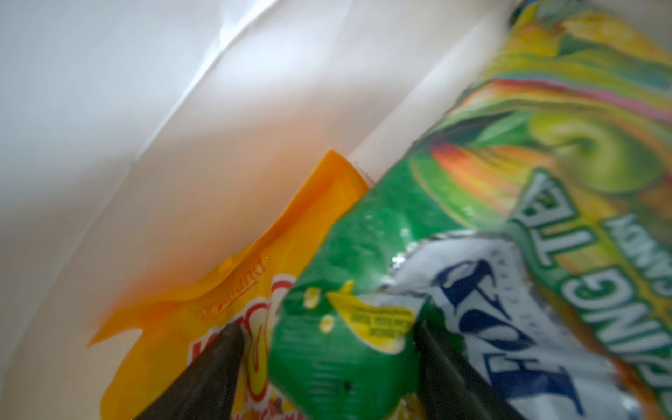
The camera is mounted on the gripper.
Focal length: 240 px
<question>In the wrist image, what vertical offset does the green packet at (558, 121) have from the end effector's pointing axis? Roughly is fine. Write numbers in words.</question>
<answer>up: eight centimetres</answer>
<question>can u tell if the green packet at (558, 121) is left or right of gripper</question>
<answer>right</answer>
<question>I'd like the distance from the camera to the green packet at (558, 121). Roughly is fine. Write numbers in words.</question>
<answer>six centimetres</answer>
